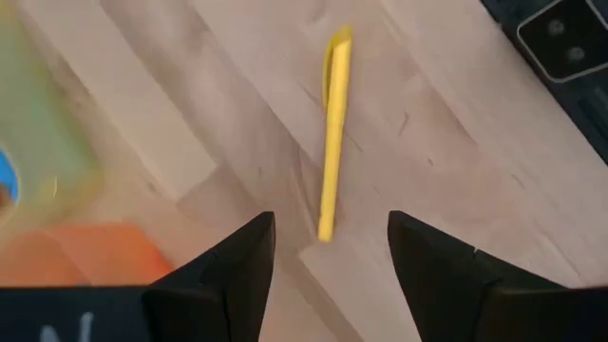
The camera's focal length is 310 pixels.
How should the TCP move, along its own three axes, to reach the yellow marker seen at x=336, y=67? Use centimetres. A rough figure will do. Return JSON. Count right and down and forward as positive.
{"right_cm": 1, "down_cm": -5, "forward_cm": 11}
